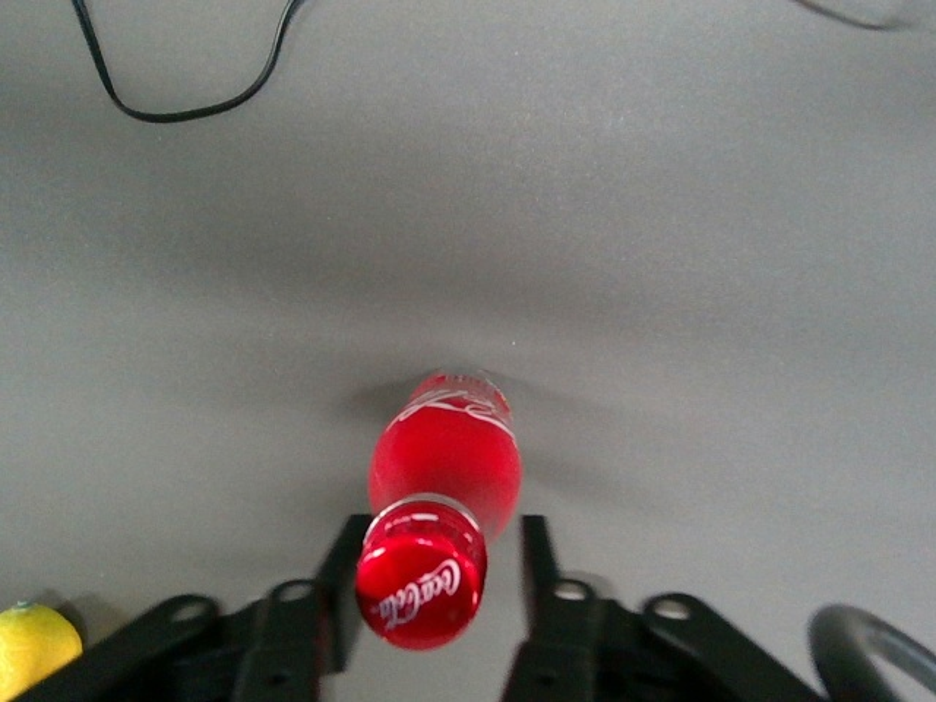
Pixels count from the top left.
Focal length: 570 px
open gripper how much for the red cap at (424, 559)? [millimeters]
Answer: 25 mm
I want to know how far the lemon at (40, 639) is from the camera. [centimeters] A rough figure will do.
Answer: 28 cm
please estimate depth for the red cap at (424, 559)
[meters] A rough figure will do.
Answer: 0.11 m
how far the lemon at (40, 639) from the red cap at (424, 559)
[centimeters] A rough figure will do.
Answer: 28 cm
